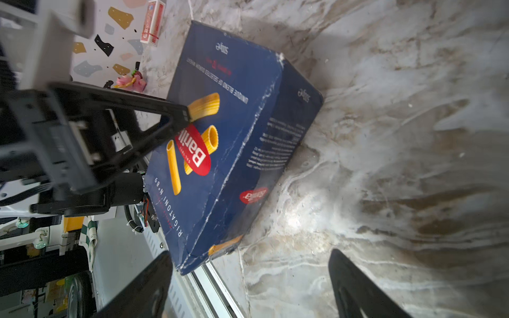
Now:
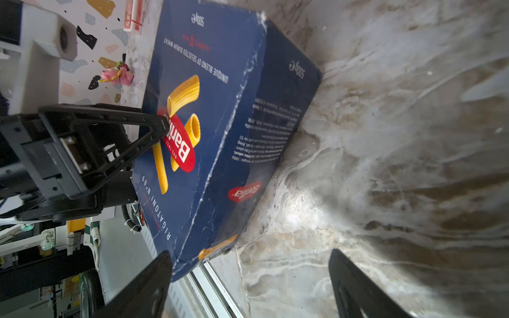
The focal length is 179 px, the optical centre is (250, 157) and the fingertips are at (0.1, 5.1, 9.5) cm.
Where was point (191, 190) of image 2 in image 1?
[205, 191]
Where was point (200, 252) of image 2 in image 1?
[210, 248]
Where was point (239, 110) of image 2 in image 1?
[256, 126]
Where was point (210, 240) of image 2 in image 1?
[220, 237]
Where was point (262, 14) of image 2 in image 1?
[280, 55]
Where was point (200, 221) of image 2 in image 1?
[213, 219]
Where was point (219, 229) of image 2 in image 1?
[228, 227]
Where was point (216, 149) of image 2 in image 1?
[234, 157]
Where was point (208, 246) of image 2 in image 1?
[218, 243]
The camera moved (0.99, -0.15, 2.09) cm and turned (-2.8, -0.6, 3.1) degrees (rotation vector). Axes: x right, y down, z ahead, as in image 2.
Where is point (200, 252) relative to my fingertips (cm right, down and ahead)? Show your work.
Match in image 1: (210, 248)
Lens distortion: small
Without the rotation = (210, 248) rotated by (2.8, 0.6, -3.1) degrees = (217, 239)
Disparity in x = 217 - 200 = 17 px
Pixels from centre = 217 - 250 = -33 px
Depth = (focal length · move right - pixels from centre · move ahead) / disparity = (179 · 0.99 - (-33) · 2.09) / 17 = (177.21 - (-68.97)) / 17 = 246.18 / 17 = 14.5 cm
Right of the camera ≈ -4.1 cm
Down from the camera ≈ 7.2 cm
Offset = (right, down, depth) - fingertips = (-4.1, 7.2, 14.5) - (0.1, 5.1, 9.5) = (-4.2, 2.1, 5.0) cm
Is that point where the fingertips would close? no
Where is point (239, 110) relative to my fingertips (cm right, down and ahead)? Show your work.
Match in image 1: (256, 126)
Lens distortion: small
Without the rotation = (256, 126) rotated by (2.8, 0.6, -3.1) degrees = (256, 117)
Disparity in x = 256 - 239 = 17 px
Pixels from centre = 256 - 250 = 6 px
Depth = (focal length · move right - pixels from centre · move ahead) / disparity = (179 · 0.99 - 6 · 2.09) / 17 = (177.21 - 12.54) / 17 = 164.67 / 17 = 9.7 cm
Right of the camera = (x - centre x) · depth / focal length = (239 - 250) · 9.7 / 179 = -0.6 cm
Down from the camera = (y - centre y) · depth / focal length = (110 - 157) · 9.7 / 179 = -2.5 cm
Offset = (right, down, depth) - fingertips = (-0.6, -2.5, 9.7) - (0.1, 5.1, 9.5) = (-0.7, -7.6, 0.2) cm
Is that point where the fingertips would close? no
